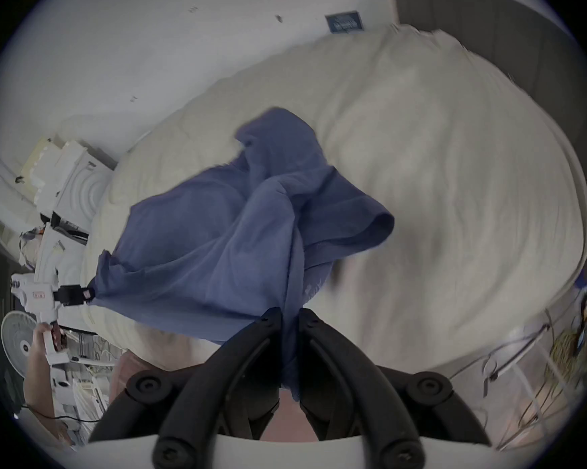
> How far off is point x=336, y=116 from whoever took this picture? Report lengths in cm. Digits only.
27.7
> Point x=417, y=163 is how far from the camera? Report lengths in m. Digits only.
0.212
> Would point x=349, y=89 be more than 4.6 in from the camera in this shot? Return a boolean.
True
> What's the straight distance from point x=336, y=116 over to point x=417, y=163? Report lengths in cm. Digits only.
15.6
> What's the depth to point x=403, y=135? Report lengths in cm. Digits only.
23.2
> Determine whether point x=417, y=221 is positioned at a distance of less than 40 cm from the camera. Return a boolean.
True
